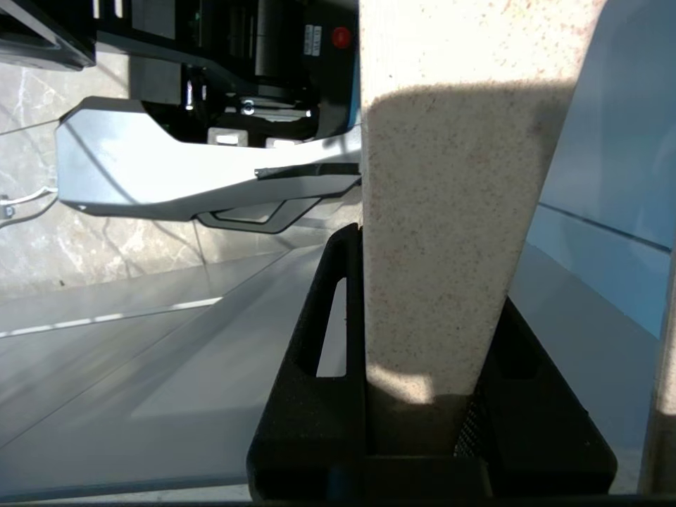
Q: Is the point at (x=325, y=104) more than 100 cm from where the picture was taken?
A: No
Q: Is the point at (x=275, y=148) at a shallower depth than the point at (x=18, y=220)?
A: Yes
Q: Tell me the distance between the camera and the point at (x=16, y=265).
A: ~105.9 cm
